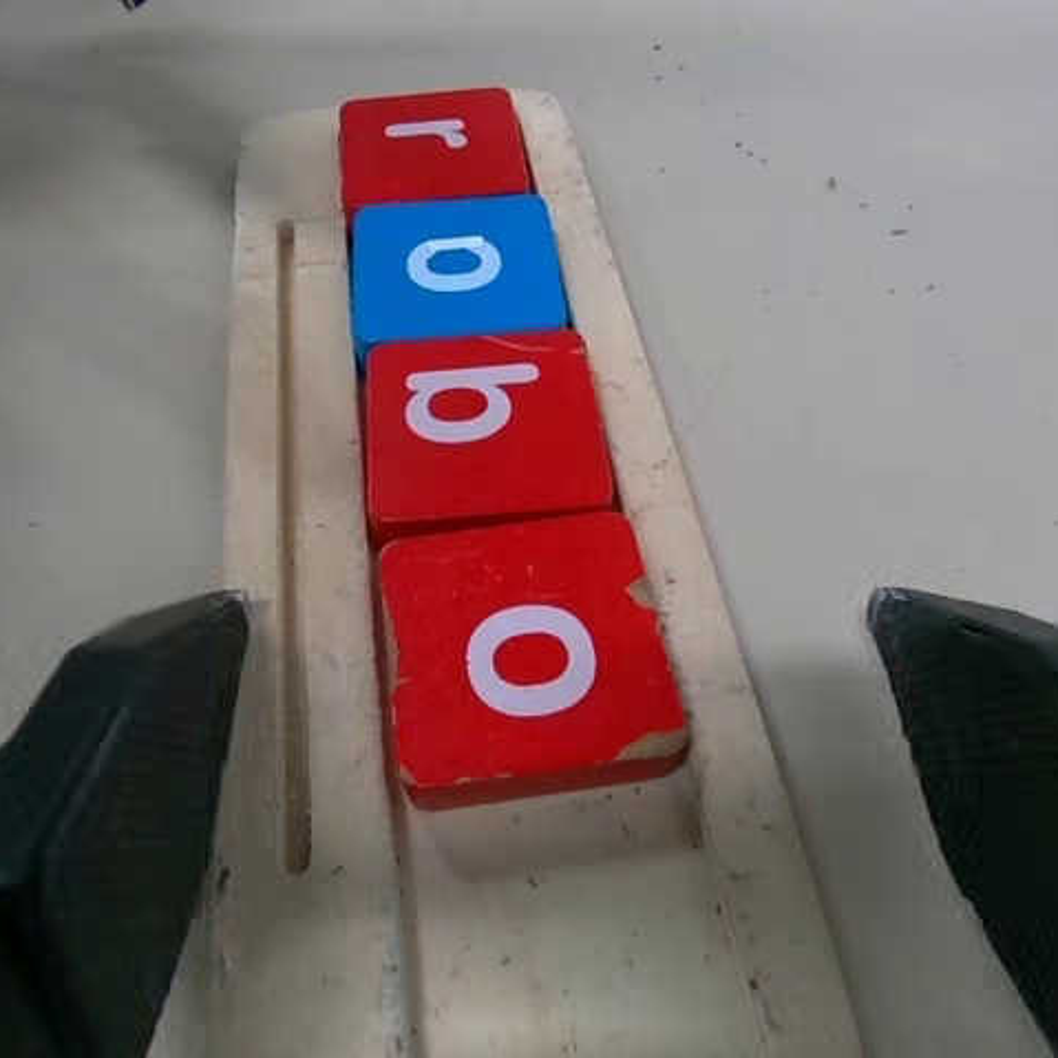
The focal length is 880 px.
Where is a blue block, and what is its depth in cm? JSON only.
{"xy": [456, 266], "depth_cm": 12.9}
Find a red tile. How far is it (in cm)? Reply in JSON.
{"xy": [529, 663], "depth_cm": 9.1}
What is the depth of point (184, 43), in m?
0.192
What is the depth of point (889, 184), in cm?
15.2
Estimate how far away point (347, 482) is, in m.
0.112
